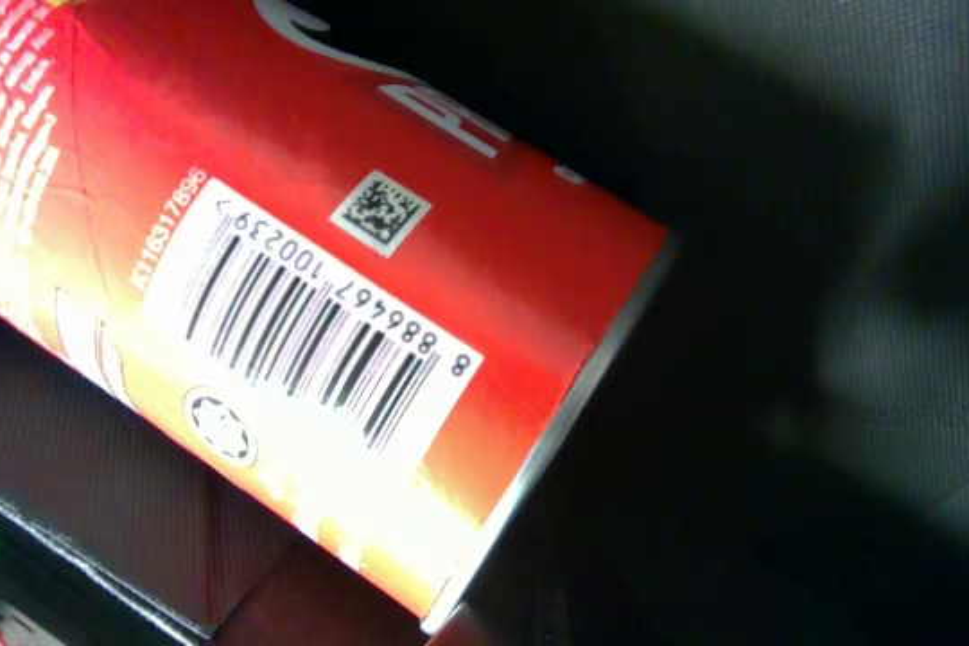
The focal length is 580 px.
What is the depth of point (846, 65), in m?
0.09
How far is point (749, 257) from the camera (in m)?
0.11
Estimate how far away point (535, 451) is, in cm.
6.1
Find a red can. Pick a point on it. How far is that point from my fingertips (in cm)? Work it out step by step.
Where the fingertips would meet: at (539, 533), depth ≈ 9.5 cm
Red can: at (327, 275), depth ≈ 6.3 cm
Forward = object depth − fingertip depth = 6.3 − 9.5 = -3.2 cm
Right of the fingertips ≈ -2.3 cm
Down from the fingertips ≈ -4.0 cm
Distance = √(forward² + right² + down²) = √((-3.2)² + (-2.3)² + (-4.0)²) = 5.6 cm
